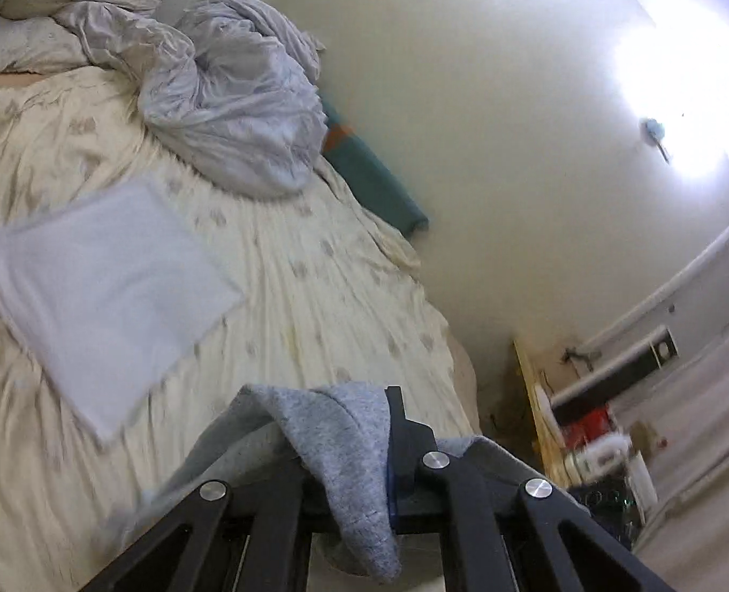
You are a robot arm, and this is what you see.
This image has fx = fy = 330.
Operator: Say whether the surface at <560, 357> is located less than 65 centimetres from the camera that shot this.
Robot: no
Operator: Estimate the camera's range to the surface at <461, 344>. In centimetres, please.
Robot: The camera is 148.2 centimetres from the surface at <461, 344>.
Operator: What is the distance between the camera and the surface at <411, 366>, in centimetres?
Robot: Close to 93.1 centimetres.
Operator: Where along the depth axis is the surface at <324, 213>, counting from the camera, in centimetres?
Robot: Close to 107.2 centimetres.
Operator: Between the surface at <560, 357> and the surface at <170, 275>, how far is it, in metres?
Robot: 1.530 metres or so.
